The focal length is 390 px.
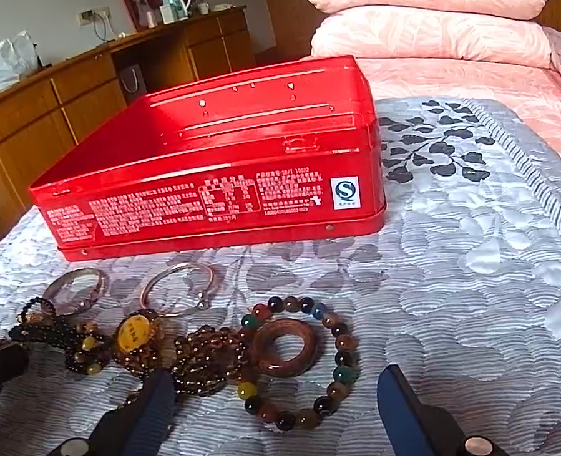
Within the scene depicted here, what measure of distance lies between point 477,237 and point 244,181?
0.458 feet

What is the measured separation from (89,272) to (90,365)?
94 millimetres

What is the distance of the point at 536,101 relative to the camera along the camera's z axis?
609mm

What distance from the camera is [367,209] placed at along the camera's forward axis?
218 mm

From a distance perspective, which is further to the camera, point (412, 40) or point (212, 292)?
point (412, 40)

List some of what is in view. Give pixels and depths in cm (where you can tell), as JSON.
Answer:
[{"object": "open red tin box", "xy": [213, 184], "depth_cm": 22.0}, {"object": "wooden ring", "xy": [269, 350]}, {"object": "multicoloured bead bracelet", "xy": [342, 340]}]

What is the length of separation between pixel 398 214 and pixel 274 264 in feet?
0.28

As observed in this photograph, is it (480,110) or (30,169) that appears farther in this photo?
(30,169)

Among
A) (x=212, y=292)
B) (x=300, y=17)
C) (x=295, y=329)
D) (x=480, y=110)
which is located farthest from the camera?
(x=300, y=17)

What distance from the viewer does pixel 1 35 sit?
1476mm

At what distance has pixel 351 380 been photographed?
0.15 meters

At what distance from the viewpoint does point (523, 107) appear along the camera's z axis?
62.2cm

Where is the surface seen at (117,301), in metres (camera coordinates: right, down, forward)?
(-0.103, 0.044, 0.222)

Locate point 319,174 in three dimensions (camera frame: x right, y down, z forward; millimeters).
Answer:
(21, -30, 209)

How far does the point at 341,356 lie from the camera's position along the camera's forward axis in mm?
152

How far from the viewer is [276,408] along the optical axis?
140mm

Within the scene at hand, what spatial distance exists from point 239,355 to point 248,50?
9.926 ft

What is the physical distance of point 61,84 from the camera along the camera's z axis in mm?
1469
